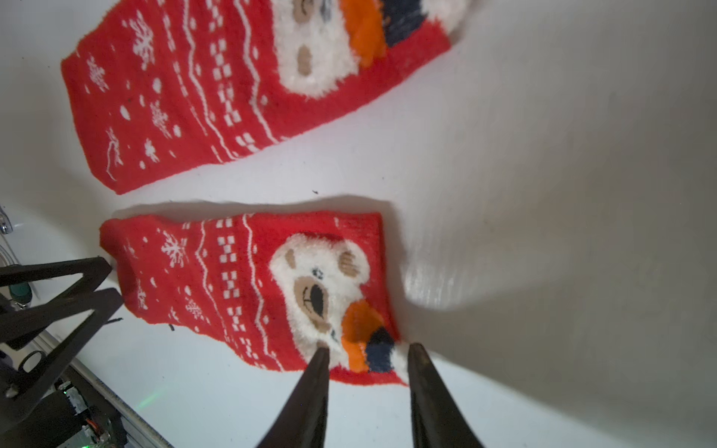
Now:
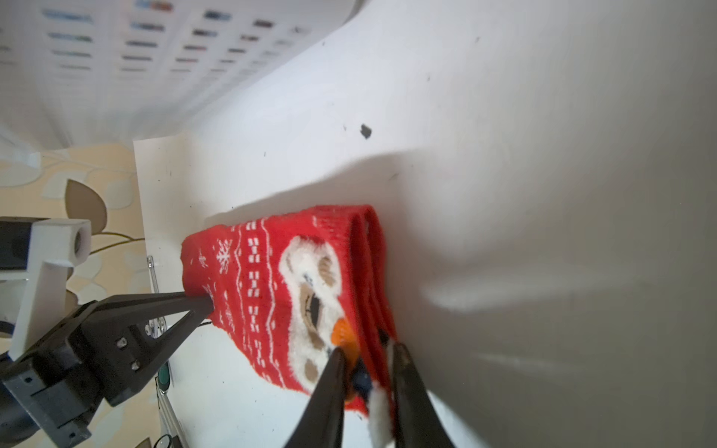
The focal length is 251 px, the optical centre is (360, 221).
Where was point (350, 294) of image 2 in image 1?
moved
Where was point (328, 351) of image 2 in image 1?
moved
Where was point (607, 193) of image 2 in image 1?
out of view
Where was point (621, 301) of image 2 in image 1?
out of view
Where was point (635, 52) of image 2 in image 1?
out of view
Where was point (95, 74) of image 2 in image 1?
out of view
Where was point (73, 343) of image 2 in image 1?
out of view
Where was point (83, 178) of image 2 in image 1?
out of view
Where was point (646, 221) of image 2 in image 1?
out of view
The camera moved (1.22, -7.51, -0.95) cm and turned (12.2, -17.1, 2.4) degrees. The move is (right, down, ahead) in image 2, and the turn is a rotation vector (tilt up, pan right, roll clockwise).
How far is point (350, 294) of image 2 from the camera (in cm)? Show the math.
Same point in image 1: it moved, so can't triangulate
Estimated depth ≈ 8.1 cm
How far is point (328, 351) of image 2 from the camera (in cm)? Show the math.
Same point in image 1: it moved, so can't triangulate
Estimated depth ≈ 9.8 cm
